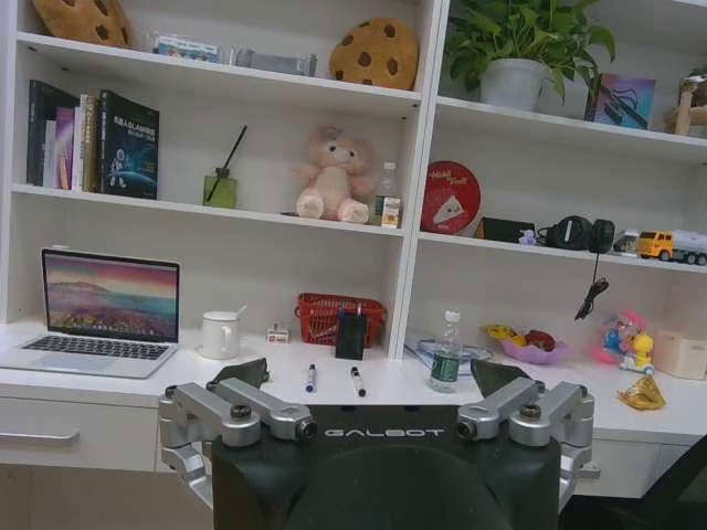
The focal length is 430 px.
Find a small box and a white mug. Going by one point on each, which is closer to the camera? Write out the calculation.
Small box: at (681, 358), depth ≈ 128.5 cm
White mug: at (219, 336), depth ≈ 97.4 cm
Depths: 97.4 < 128.5
Answer: white mug
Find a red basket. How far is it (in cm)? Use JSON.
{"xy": [317, 309], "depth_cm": 117.5}
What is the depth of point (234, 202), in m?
1.258
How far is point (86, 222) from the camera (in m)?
1.264
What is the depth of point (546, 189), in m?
1.383
